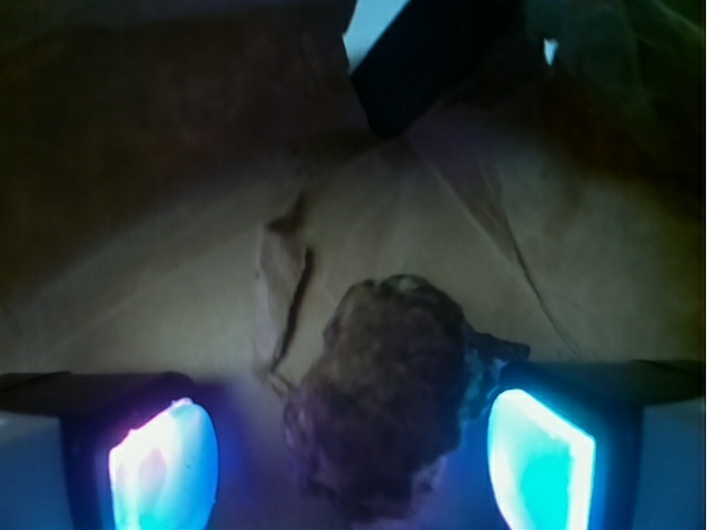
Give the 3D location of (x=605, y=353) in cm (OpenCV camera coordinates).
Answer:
(5.5, 1.7, 7.1)

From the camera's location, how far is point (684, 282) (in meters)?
0.066

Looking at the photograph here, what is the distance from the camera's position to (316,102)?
0.079 m

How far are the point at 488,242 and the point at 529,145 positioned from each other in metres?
0.021

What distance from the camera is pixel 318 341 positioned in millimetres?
71

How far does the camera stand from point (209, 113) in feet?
0.247

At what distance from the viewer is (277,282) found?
73mm

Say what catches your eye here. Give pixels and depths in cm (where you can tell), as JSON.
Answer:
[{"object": "bag", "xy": [166, 222], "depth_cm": 7.6}, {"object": "rock", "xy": [380, 398]}]

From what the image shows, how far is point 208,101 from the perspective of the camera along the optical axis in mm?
74

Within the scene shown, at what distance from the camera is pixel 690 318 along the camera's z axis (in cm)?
6.6

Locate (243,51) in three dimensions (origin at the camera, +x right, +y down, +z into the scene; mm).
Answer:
(-19, -44, 71)

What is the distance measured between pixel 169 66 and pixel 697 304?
115 millimetres

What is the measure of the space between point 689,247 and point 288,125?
0.280 feet

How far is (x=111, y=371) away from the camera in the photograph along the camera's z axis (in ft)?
0.228
